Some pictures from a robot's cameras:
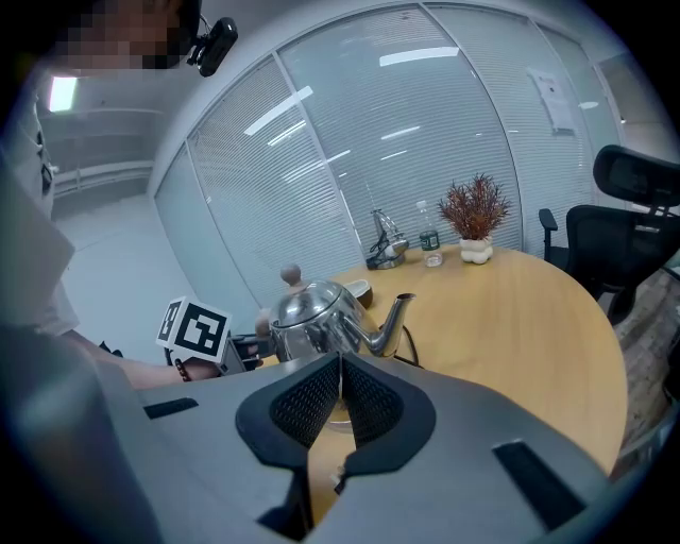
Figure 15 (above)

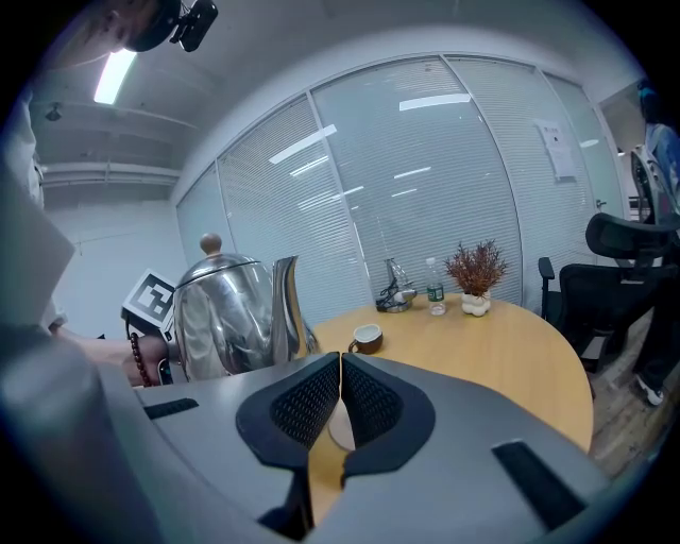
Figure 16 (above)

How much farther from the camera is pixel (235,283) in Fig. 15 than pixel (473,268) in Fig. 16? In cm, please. 94.5
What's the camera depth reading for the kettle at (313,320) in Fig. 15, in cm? 15.5
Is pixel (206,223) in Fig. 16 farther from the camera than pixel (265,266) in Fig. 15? yep
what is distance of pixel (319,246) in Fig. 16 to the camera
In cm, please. 108.2
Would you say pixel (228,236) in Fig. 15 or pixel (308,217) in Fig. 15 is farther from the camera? pixel (228,236) in Fig. 15
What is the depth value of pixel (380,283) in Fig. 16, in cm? 101.4
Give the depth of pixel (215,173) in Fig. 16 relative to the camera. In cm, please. 123.5
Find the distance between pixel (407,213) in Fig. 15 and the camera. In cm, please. 81.9
